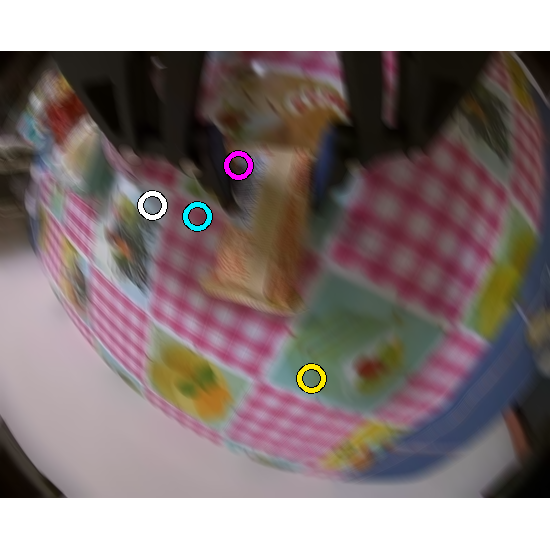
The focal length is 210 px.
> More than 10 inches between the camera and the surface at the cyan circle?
No.
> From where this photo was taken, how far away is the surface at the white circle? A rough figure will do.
6 inches.
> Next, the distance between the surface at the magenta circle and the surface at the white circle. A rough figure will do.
4 inches.
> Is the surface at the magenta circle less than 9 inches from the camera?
Yes.
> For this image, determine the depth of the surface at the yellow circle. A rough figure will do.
6 inches.
